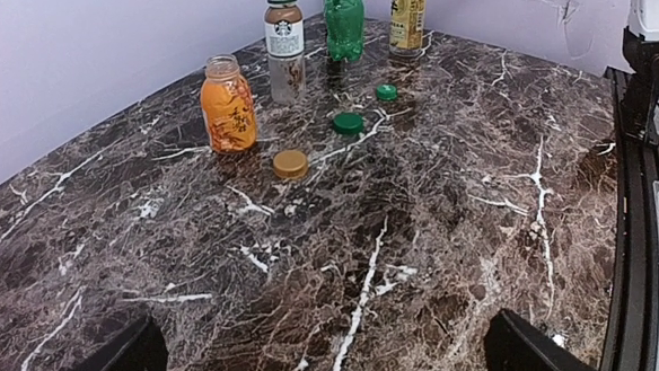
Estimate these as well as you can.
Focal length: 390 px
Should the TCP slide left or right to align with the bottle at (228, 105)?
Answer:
Left
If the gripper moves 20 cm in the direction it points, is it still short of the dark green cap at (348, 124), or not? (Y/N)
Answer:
Y
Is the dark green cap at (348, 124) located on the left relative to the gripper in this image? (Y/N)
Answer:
N
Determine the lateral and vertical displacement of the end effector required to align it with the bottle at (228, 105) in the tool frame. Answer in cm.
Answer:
Left 10.6 cm, down 5.9 cm
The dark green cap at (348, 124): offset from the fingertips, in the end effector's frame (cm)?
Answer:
Right 3.5 cm, down 10.6 cm, forward 40.2 cm
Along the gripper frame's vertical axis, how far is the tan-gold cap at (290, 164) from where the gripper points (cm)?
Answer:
Down 12.2 cm
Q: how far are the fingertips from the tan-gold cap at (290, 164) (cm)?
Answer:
Approx. 34.9 cm
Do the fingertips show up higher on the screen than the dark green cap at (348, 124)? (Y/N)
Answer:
N
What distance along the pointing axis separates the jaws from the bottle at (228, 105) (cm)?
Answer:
Approx. 34.5 cm
